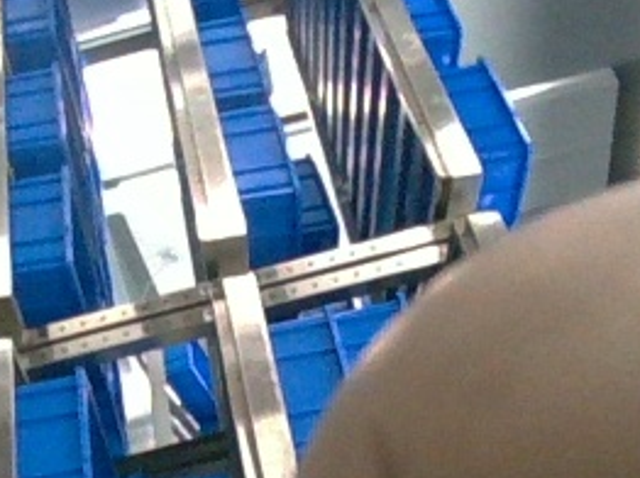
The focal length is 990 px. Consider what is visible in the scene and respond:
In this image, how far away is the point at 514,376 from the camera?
0.243 ft

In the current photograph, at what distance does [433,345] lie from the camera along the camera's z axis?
0.081 meters

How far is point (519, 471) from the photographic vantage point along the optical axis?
0.069 m

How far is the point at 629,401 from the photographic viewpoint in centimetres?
6.9

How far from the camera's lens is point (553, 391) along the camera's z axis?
0.236ft

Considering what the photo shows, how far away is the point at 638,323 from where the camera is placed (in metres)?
0.073
